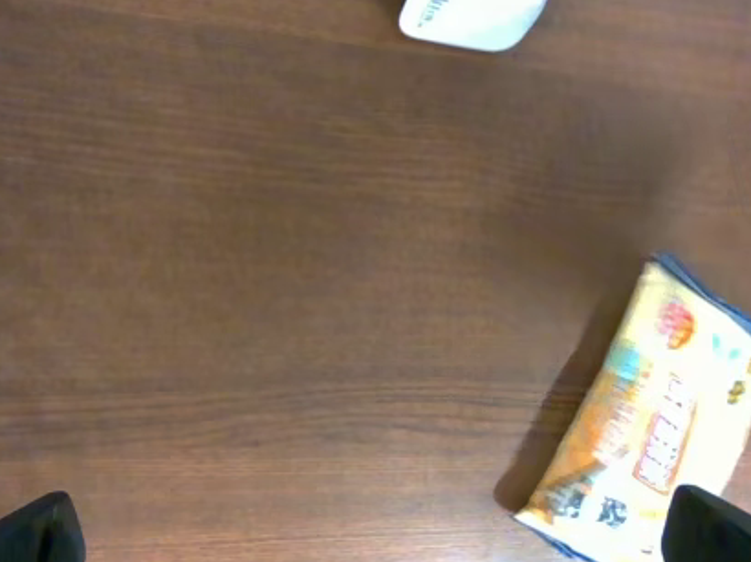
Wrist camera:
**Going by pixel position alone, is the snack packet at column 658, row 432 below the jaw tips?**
No

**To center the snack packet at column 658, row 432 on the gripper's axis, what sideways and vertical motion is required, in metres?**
Right: 0.205 metres; down: 0.195 metres

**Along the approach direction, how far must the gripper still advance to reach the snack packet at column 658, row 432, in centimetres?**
27.7 centimetres

